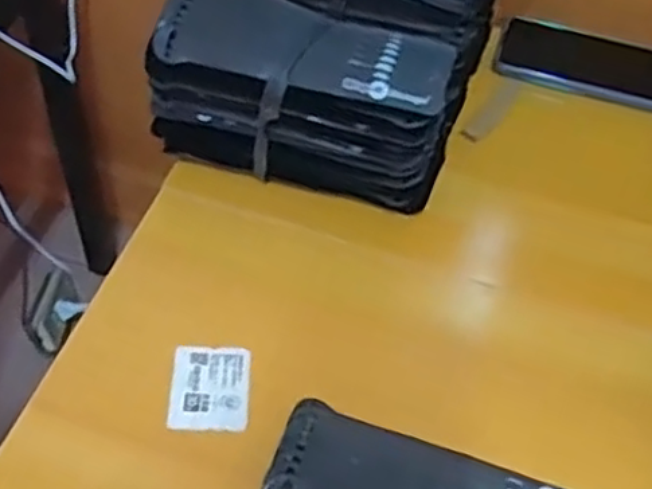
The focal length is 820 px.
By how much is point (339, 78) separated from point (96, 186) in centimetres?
58.8

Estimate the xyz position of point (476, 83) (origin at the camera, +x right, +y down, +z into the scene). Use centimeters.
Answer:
(13.0, -13.9, 71.8)

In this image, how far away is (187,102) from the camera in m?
0.593

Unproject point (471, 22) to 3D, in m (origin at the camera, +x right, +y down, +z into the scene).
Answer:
(0.100, -0.154, 0.575)

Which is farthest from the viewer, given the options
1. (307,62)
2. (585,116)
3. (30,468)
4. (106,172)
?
(106,172)

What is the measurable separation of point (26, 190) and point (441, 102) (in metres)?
0.853

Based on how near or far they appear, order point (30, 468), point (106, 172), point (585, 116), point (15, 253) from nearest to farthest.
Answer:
point (30, 468), point (585, 116), point (106, 172), point (15, 253)

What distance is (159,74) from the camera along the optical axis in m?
0.575

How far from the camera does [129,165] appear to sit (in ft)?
3.478

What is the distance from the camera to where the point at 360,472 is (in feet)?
1.607

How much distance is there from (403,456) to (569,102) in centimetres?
37.1

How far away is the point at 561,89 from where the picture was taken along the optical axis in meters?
0.736

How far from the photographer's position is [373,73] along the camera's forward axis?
21.80 inches

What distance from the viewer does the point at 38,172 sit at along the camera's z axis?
1.216 meters

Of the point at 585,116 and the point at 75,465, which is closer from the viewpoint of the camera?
the point at 75,465

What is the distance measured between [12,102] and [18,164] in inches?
3.72

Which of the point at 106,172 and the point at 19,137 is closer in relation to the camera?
the point at 106,172

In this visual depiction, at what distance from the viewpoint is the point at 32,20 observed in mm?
802

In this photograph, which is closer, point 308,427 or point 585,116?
point 308,427

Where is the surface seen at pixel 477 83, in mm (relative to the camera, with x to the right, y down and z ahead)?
(131, -139, 720)

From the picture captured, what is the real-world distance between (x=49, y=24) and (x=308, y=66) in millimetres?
397

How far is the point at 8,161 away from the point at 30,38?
0.413 meters

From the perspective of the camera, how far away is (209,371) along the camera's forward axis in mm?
528
